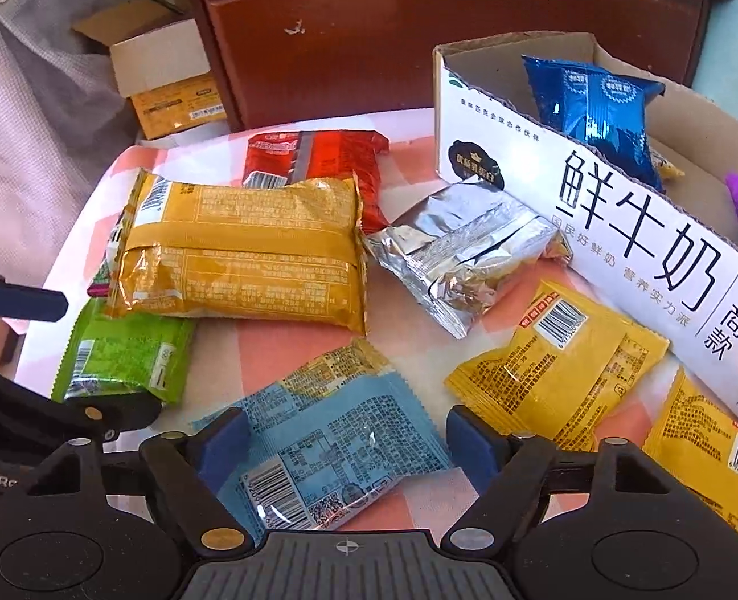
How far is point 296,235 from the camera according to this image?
6.86 inches

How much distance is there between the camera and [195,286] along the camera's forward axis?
169 mm

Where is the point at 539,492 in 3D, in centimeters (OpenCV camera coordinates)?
(3.3, 3.7, 7.2)

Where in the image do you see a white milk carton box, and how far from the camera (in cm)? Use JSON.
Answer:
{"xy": [633, 238], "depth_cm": 15.3}

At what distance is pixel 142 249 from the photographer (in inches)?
6.64

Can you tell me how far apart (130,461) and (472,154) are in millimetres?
208

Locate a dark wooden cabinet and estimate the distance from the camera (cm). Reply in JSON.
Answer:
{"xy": [434, 33], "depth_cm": 26.8}

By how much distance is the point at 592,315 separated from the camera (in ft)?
0.550

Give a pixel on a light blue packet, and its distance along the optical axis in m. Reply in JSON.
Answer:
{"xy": [331, 432], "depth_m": 0.144}

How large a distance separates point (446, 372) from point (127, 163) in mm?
303

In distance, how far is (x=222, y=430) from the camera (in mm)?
107

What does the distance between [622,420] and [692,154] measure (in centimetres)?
24.0

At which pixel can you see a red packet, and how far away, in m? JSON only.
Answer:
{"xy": [314, 155], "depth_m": 0.229}

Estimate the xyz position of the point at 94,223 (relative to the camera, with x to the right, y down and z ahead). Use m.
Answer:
(-0.198, -0.057, 0.260)

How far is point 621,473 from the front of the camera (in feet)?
0.244

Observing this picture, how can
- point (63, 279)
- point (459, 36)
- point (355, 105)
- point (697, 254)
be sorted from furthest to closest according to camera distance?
1. point (355, 105)
2. point (459, 36)
3. point (63, 279)
4. point (697, 254)

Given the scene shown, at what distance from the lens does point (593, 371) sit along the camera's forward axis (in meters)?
0.146

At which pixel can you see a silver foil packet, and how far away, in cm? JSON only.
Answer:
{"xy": [456, 255], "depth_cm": 17.2}

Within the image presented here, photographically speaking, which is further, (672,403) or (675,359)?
(675,359)

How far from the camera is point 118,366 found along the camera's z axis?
0.163 m

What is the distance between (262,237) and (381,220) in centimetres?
6.2

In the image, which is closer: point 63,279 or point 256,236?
point 256,236
